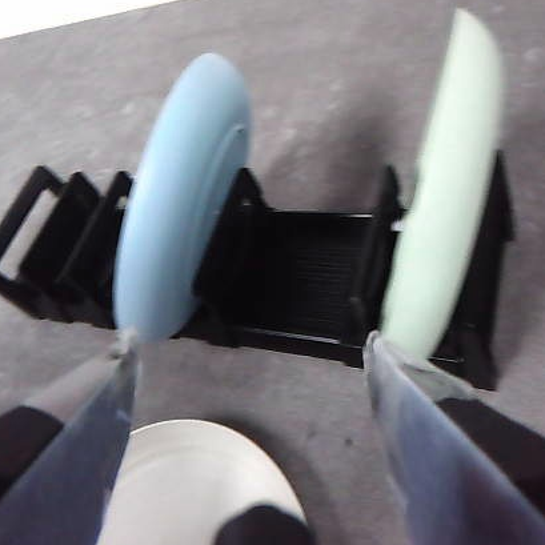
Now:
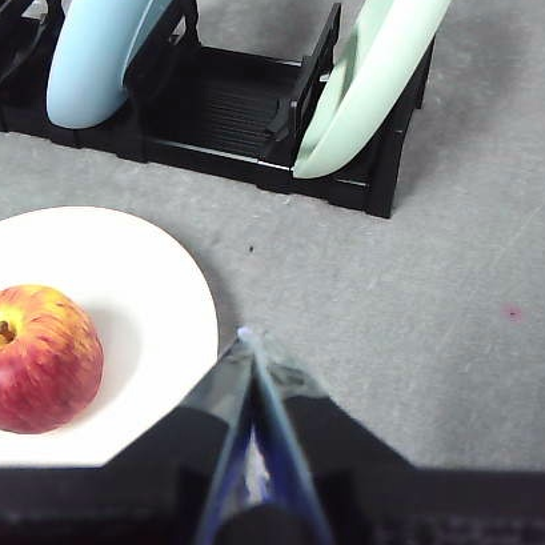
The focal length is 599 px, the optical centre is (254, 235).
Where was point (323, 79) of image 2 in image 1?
[394, 229]
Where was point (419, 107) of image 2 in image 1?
[510, 238]
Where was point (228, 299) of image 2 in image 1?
[329, 508]
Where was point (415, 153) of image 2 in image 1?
[513, 300]
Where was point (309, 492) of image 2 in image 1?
on the gripper
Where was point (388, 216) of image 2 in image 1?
[492, 388]
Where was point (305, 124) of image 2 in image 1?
[382, 295]
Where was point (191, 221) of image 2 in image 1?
[285, 412]
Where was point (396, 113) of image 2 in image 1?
[463, 306]
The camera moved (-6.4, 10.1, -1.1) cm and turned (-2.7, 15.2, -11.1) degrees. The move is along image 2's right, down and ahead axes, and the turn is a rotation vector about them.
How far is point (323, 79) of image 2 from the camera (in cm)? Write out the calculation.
Same point in image 1: (394, 229)
Lens distortion: small
With the camera's turn undone = (394, 229) rotated by (2.7, -15.2, 11.1) degrees = (235, 212)
Shift in y = 212 - 79 = 133 px
Pixels from centre = 212 - 235 = -23 px
Depth = (focal length * move down - pixels from centre * move ahead) / shift = (599 * 10.1 - (-23) * (-1.1)) / 133 = (6049.9 - 25.3) / 133 = 6024.6 / 133 = 45.3 cm
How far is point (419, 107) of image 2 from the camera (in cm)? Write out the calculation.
Same point in image 1: (510, 238)
Lens distortion: small
With the camera's turn undone = (510, 238) rotated by (2.7, -15.2, 11.1) degrees = (336, 242)
Shift in y = 242 - 107 = 135 px
Pixels from centre = 242 - 235 = 7 px
Depth = (focal length * move down - pixels from centre * move ahead) / shift = (599 * 10.1 - 7 * (-1.1)) / 135 = (6049.9 - (-7.7)) / 135 = 6057.6 / 135 = 44.9 cm
